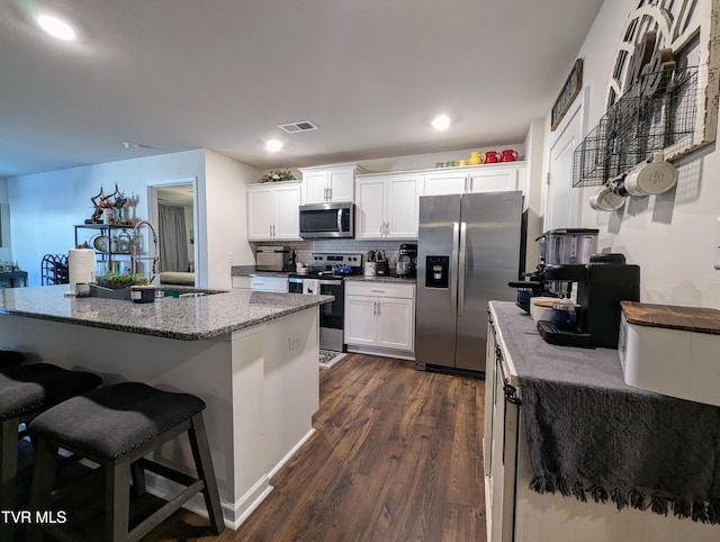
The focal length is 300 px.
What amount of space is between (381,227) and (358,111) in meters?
1.36

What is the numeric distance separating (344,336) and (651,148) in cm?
312

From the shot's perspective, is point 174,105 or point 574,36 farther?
point 174,105

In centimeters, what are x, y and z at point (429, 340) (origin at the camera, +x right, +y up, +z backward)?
(73, -73, -313)

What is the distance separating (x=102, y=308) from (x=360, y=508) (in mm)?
1601

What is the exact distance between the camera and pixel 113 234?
4.57 m

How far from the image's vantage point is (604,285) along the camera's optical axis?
0.92 m

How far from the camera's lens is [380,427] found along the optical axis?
6.88ft

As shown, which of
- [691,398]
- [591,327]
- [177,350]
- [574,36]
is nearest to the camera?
[691,398]

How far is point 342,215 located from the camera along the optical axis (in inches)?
148

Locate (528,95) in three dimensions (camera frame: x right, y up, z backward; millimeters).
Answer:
(1360, 1423, -2410)

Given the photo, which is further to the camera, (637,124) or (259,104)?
(259,104)

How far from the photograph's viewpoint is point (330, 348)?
147 inches

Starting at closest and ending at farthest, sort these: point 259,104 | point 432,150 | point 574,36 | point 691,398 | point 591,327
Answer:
point 691,398, point 591,327, point 574,36, point 259,104, point 432,150

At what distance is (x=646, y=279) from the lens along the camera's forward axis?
105 cm

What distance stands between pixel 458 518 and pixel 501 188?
2920mm

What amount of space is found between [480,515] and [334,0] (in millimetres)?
2623

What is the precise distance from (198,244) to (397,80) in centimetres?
306

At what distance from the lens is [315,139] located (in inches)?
135

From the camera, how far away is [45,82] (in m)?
2.28

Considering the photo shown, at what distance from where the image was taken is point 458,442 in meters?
1.94

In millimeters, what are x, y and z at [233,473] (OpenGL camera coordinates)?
(-563, -903, -1325)

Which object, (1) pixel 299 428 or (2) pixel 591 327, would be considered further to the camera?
(1) pixel 299 428
